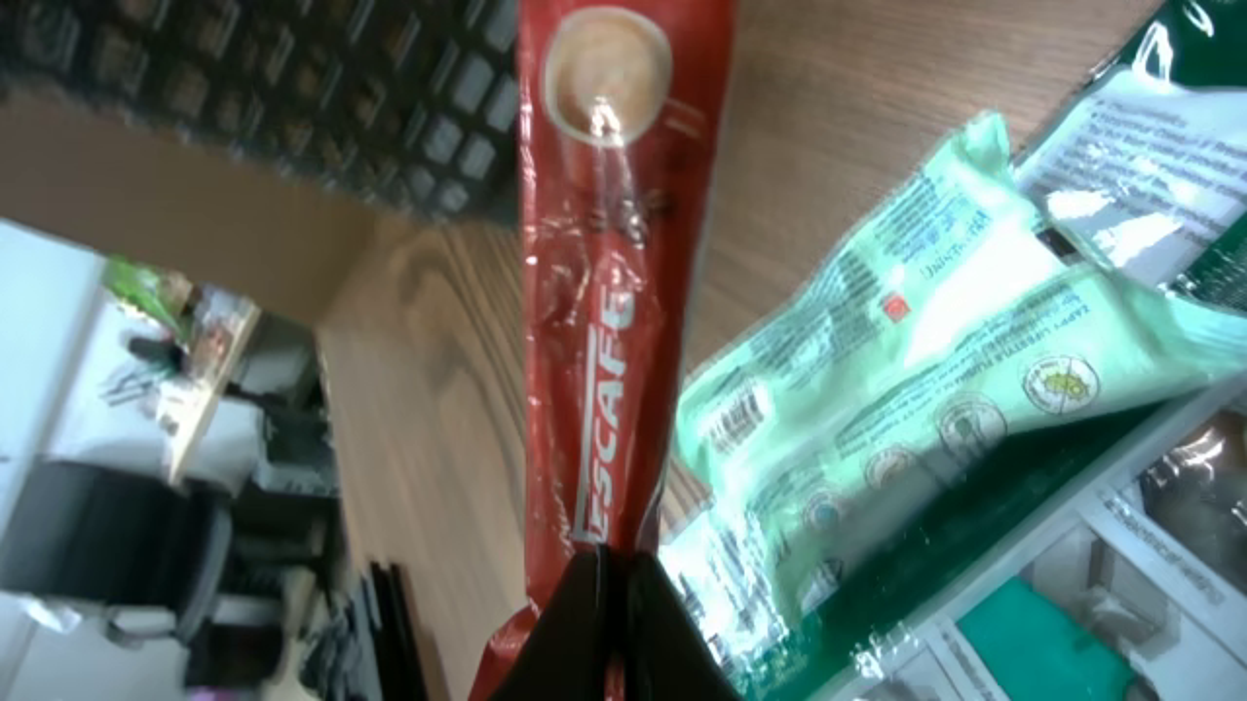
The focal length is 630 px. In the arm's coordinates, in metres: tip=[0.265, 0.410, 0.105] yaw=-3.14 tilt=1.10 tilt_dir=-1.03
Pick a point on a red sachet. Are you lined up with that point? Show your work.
Red sachet: pixel (626, 59)
Where the gripper would land if it went straight down: (900, 610)
Gap right in the image ~ 0.031 m (measured in the arm's xy plane; from this camera angle, the point appears left of the landing spot)
Gap up in the image ~ 0.060 m
Image right, in the arm's axes = (cos(yaw), sin(yaw)) = (cos(-3.14), sin(-3.14)) = (-1.000, -0.002)
Image up, in the arm's axes = (-sin(yaw), cos(yaw)) = (0.002, -1.000)
Move = gap right * image right + gap up * image up = 0.031 * (-1.000, -0.002) + 0.060 * (0.002, -1.000) = (-0.031, -0.060) m
Goal = tip + move = (0.265, 0.410) + (-0.031, -0.060) = (0.234, 0.350) m
Length of the move = sqrt((-0.031)**2 + (-0.060)**2) = 0.068 m
Lined up (within 0.02 m)? 0.068 >= 0.02, so no
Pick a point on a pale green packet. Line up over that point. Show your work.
Pale green packet: pixel (955, 341)
Where the gripper would land if it went straight down: (900, 610)
Gap right in the image ~ 0.035 m
Gap up in the image ~ 0.055 m
Image right, in the arm's axes = (cos(yaw), sin(yaw)) = (cos(-3.14), sin(-3.14)) = (-1.000, -0.002)
Image up, in the arm's axes = (-sin(yaw), cos(yaw)) = (0.002, -1.000)
Move = gap right * image right + gap up * image up = 0.035 * (-1.000, -0.002) + 0.055 * (0.002, -1.000) = (-0.035, -0.055) m
Goal = tip + move = (0.265, 0.410) + (-0.035, -0.055) = (0.230, 0.355) m
Length of the move = sqrt((-0.035)**2 + (-0.055)**2) = 0.065 m
Lined up to begin with (within 0.02 m)? 0.065 >= 0.02, so no
